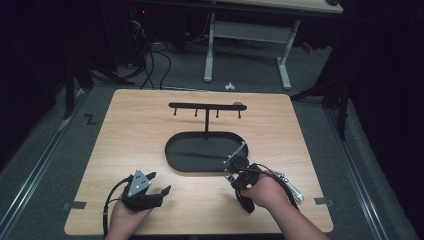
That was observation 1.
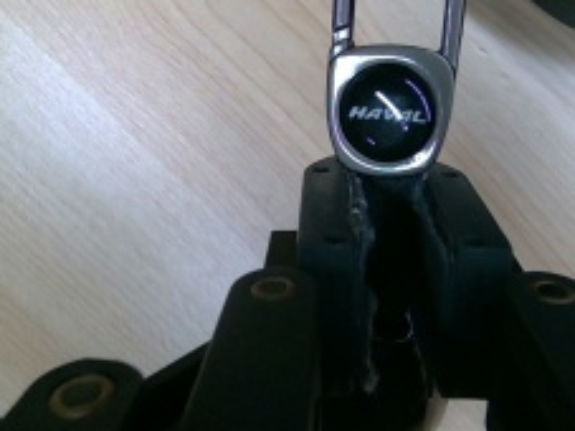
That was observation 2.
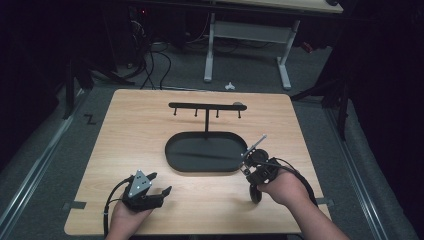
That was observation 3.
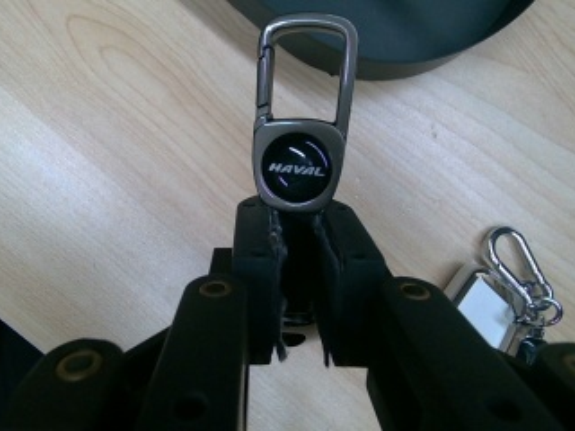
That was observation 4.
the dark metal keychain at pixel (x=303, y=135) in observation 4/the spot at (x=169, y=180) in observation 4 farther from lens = spot at (x=169, y=180) in observation 4
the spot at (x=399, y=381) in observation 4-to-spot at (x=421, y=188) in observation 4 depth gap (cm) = 13.9
